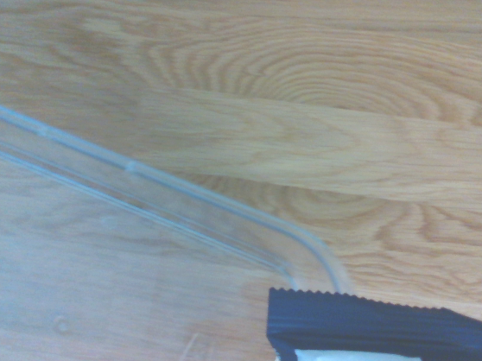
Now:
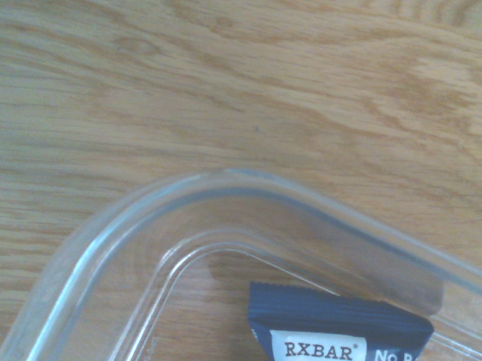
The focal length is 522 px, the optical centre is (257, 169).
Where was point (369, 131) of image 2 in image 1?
[57, 65]
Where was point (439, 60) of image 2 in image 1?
[107, 17]
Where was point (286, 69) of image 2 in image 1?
[3, 28]
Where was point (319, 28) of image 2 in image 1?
[26, 1]
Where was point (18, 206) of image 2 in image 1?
out of view
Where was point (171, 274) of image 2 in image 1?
out of view
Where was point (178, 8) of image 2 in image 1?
out of view
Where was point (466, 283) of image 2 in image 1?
[120, 161]
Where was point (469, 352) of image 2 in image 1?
[119, 205]
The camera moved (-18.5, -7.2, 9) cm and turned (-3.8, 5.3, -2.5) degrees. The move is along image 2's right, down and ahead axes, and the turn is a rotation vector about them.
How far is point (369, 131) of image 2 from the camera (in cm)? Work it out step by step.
Match in image 1: (57, 65)
Lens distortion: small
Corrected for the turn = (57, 65) rotated by (3.8, -5.3, 2.5) degrees = (1, 13)
Disparity in x = 1 - 369 = -368 px
Pixels from centre = 1 - 257 = -256 px
Depth = (focal length × move right - pixels from centre × move ahead) / disparity = (522 × (-18.5) - (-256) × 9) / (-368) = (-9657 - (-2304)) / (-368) = -7353 / (-368) = 20.0 cm
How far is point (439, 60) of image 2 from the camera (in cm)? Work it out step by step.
Match in image 1: (107, 17)
Lens distortion: small
Corrected for the turn = (107, 17) rotated by (3.8, -5.3, 2.5) degrees = (57, -35)
Disparity in x = 57 - 439 = -382 px
Pixels from centre = 57 - 257 = -200 px
Depth = (focal length × move right - pixels from centre × move ahead) / disparity = (522 × (-18.5) - (-200) × 9) / (-382) = (-9657 - (-1800)) / (-382) = -7857 / (-382) = 20.6 cm
